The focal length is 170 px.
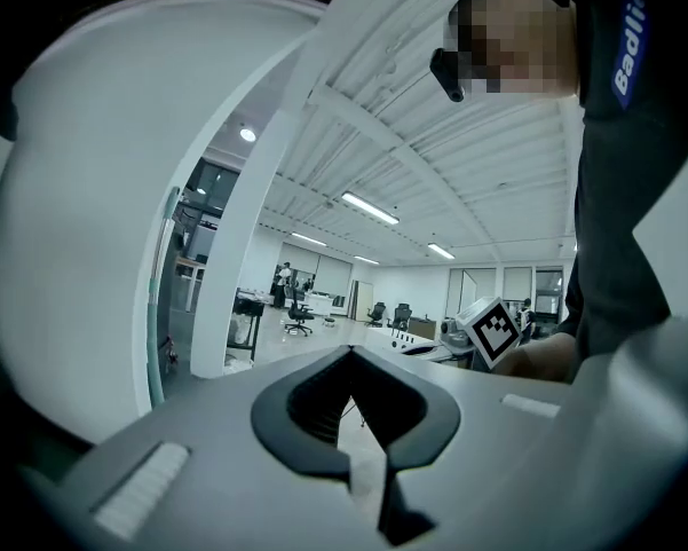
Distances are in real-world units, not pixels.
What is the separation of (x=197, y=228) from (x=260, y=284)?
3121mm

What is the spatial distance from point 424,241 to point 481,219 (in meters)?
1.796

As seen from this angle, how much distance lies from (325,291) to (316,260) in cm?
105.8

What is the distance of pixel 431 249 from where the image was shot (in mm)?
4521

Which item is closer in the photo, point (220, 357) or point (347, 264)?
point (220, 357)

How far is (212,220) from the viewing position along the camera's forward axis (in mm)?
5149

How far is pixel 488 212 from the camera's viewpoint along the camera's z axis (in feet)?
7.708

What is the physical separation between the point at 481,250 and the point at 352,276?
154.16 inches

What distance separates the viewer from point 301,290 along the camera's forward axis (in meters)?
5.574

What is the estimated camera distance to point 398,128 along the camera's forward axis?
141.8 centimetres

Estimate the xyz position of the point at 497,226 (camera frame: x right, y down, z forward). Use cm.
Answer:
(303.4, -93.2, 263.4)

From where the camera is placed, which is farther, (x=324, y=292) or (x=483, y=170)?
(x=324, y=292)

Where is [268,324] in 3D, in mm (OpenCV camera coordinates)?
(-1781, 1178, 3851)

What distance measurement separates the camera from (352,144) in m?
1.792

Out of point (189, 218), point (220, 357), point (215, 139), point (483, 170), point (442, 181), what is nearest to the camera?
point (220, 357)

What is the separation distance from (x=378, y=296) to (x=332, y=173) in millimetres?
4438

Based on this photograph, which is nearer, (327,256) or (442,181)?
(442,181)

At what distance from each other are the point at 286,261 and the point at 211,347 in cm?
454.9

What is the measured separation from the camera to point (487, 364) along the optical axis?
158 millimetres

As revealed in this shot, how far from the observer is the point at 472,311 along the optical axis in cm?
20.7

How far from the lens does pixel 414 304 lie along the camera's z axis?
506.6cm

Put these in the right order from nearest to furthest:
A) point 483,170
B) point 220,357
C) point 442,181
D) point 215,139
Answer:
point 220,357 → point 483,170 → point 442,181 → point 215,139

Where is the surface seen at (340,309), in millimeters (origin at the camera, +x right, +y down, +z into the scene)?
(-118, 1176, 5841)
